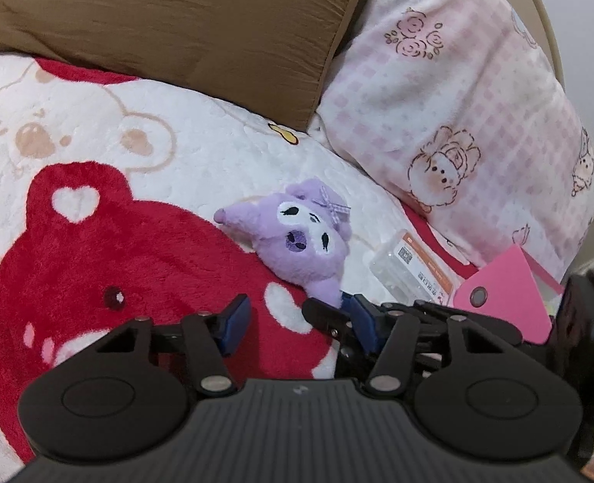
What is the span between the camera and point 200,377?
0.06 metres

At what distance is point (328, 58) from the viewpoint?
29.6 cm

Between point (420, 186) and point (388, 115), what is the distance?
0.10 meters

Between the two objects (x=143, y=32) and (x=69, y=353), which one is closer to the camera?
(x=69, y=353)

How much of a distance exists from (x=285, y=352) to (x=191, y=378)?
0.392 feet

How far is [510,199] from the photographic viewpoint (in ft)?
1.20

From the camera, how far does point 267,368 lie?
163mm

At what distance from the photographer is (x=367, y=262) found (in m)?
0.27

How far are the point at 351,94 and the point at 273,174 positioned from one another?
0.505 feet

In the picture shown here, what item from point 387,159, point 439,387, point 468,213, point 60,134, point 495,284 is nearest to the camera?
point 439,387

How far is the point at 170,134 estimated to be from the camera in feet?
0.73

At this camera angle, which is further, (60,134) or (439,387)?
(60,134)

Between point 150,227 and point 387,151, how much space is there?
285 mm

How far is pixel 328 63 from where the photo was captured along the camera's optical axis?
0.30 metres

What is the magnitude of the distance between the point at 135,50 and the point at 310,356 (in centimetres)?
32.8

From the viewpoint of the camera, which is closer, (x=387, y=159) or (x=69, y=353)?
(x=69, y=353)

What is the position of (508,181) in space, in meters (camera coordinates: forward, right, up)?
(0.354, 0.330, 0.090)

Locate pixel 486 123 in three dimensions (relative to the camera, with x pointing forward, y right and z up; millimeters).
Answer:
(316, 266, 164)

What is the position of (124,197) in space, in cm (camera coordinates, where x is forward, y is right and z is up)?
(17.1, -11.9, 3.0)

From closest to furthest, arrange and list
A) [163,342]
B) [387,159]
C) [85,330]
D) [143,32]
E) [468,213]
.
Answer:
[163,342]
[85,330]
[143,32]
[387,159]
[468,213]

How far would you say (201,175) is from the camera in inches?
8.62

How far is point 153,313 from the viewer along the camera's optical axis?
0.14 m

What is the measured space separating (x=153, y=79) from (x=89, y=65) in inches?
3.22
